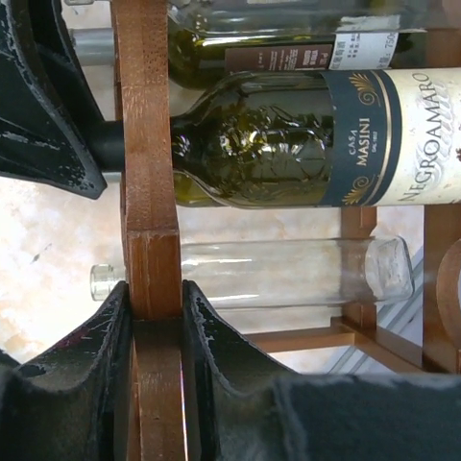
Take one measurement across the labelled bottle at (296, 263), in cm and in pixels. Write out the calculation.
Actual span ~ 5.8 cm
Edges: (296, 240), (298, 305)
Span in pixels = sqrt((298 - 296)**2 + (305 - 240)**2) = 65 px
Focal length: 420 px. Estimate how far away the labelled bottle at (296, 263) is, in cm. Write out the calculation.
Depth = focal length * actual span / span in pixels = 420 * 5.8 / 65 = 37.5 cm
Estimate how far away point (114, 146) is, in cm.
22.0
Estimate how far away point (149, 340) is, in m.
0.129
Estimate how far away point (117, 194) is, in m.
0.370
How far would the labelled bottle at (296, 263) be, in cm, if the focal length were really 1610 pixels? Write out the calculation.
Depth = focal length * actual span / span in pixels = 1610 * 5.8 / 65 = 143.7 cm
